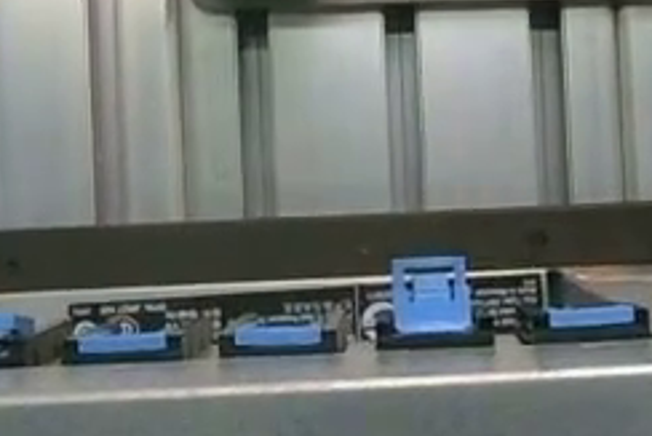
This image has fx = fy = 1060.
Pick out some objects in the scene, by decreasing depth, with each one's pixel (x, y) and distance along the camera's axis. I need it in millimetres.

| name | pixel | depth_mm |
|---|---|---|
| blue plastic clip | [431, 295] | 151 |
| blue plastic clip | [615, 314] | 140 |
| blue plastic clip | [287, 333] | 138 |

